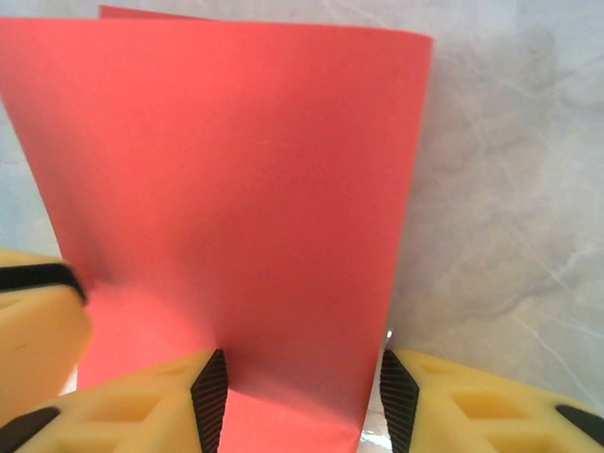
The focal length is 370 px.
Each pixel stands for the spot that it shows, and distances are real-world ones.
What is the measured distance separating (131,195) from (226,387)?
5.3cm

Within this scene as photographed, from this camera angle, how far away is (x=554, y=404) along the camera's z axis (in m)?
0.062

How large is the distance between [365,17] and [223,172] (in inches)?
1.62

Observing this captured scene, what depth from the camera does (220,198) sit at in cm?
8.1

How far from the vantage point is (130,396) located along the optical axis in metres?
0.070

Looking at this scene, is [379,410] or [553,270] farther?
[379,410]

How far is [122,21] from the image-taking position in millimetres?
72

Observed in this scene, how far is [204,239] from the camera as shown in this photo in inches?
3.41

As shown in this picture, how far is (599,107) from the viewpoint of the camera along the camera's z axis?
0.202 feet

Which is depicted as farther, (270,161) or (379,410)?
(379,410)

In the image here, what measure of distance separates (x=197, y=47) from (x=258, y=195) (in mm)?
30

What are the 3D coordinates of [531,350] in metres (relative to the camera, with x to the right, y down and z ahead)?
(0.050, 0.026, 0.078)

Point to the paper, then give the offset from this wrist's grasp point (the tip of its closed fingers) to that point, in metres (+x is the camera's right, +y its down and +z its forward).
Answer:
(226, 170), offset (-0.016, -0.047, -0.015)

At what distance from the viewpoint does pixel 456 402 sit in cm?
6.9

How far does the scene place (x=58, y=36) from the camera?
7.8cm

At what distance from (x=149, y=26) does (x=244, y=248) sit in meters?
0.048

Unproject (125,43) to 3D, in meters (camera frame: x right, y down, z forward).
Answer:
(-0.035, -0.037, 0.074)

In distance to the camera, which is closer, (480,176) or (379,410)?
(480,176)
